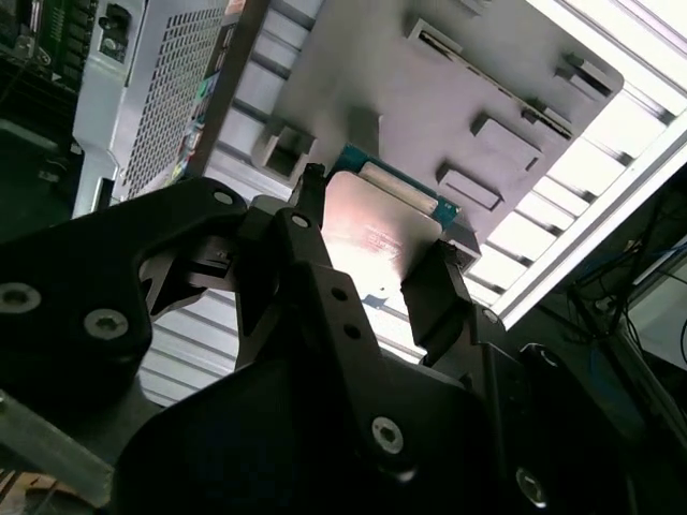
distance from camera to the point at (366,123) - 33cm.
camera range to the point at (670,386) - 158cm.
the point at (572,155) depth estimate - 35cm.
depth reading for the point at (383,29) - 30cm.
